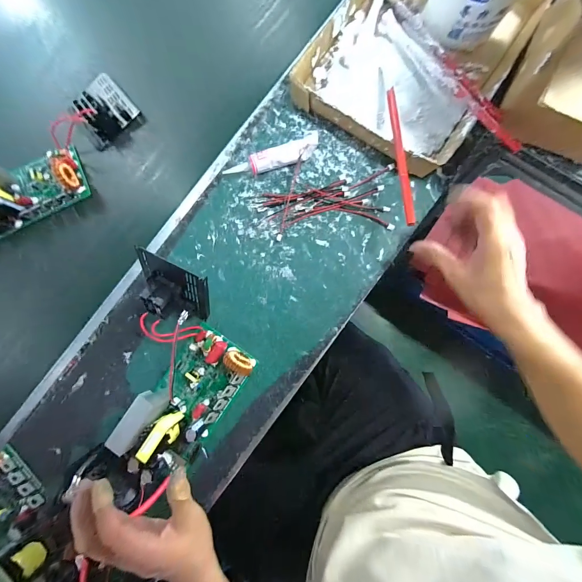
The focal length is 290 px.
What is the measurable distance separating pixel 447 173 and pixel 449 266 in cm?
16.7

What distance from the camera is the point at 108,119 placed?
0.43 m

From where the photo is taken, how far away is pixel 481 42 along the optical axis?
0.41m

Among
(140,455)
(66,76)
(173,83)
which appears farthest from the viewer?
(173,83)

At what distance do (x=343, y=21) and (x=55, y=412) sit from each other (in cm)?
69.4

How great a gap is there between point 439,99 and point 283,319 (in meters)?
0.37

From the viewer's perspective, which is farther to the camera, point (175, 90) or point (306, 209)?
point (175, 90)

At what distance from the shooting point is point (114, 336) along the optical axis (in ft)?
1.33

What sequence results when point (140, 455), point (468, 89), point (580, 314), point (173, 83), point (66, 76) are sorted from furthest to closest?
point (173, 83)
point (66, 76)
point (580, 314)
point (468, 89)
point (140, 455)

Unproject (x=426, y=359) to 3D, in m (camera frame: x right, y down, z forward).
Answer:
(0.511, 0.256, 1.080)

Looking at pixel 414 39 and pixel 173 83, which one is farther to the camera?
pixel 173 83

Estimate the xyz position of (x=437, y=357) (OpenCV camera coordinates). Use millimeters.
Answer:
(548, 249, 1076)

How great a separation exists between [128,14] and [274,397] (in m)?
1.52

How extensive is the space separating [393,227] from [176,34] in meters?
1.44

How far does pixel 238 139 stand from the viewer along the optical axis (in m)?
0.42

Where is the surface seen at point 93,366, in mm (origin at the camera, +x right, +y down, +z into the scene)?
(-275, 106, 400)

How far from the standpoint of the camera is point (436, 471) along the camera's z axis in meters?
0.42

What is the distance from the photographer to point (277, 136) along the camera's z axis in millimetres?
415

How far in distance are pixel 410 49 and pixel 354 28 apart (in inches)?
3.52

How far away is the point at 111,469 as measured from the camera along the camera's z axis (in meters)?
0.34

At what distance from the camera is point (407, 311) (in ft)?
3.67

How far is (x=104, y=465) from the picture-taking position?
0.34 metres

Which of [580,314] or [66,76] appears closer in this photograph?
[580,314]
